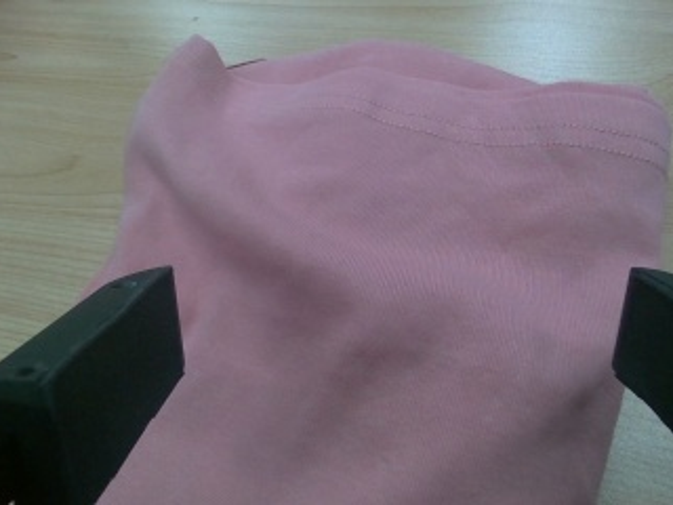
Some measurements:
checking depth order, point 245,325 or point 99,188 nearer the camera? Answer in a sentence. Point 245,325 sits closer.
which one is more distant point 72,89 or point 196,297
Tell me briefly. point 72,89
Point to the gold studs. I don't see the gold studs anywhere in the frame.
